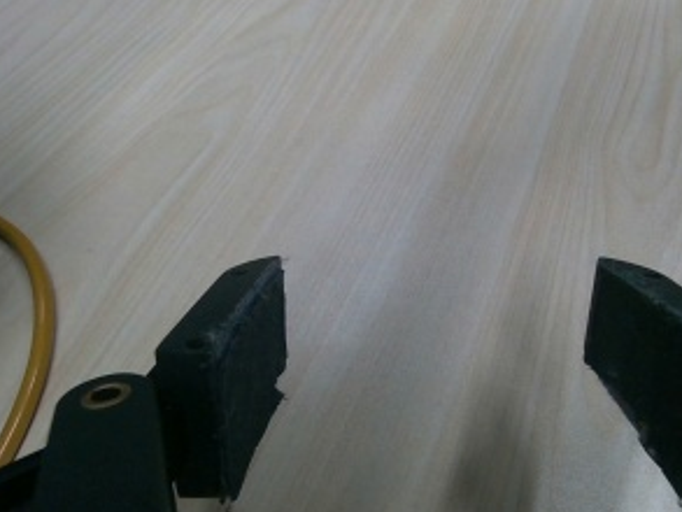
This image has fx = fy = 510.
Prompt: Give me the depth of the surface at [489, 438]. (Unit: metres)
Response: approx. 0.128 metres

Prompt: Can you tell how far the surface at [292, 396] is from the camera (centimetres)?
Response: approx. 14.5 centimetres

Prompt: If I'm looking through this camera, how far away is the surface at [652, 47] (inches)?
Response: approx. 7.9 inches

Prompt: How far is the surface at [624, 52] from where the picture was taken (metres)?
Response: approx. 0.201 metres

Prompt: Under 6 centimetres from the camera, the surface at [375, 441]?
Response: no

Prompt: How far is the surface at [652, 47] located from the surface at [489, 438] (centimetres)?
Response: approx. 17.9 centimetres

